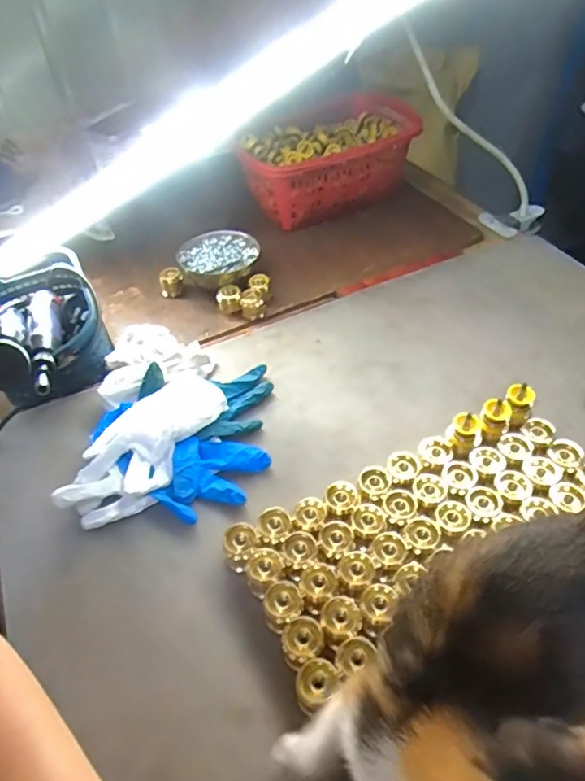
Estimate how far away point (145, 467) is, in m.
0.53
